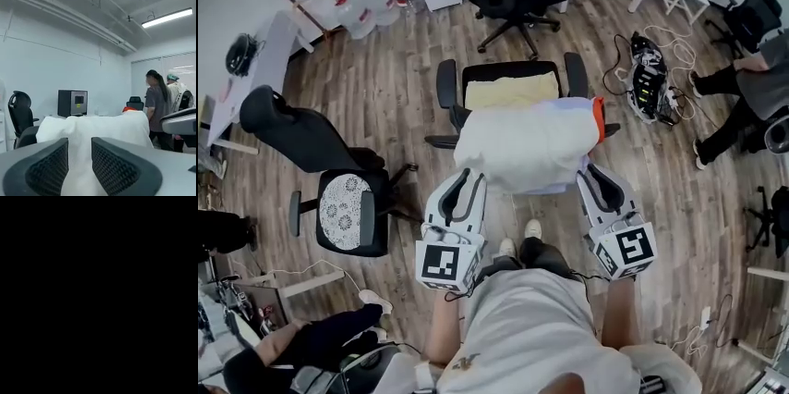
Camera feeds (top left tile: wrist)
[request] What's the z-distance of the surface at x=17, y=102 from the camera (m)?
[reply] 1.01 m
[request] depth from camera for the surface at x=139, y=31
(Unit: m)
[reply] 3.62 m
[request] Depth estimate for the surface at x=102, y=18, please. (Unit: m)
[reply] 2.81 m
[request] Please determine how far apart the surface at x=137, y=67 and the surface at x=75, y=104 are. (Unit: m)
[reply] 2.87 m
[request] What is the distance between the camera and the surface at x=130, y=105 (m)?
[reply] 3.30 m
[request] Can you tell how far the surface at x=137, y=67 is from the camera (m)?
[reply] 3.80 m
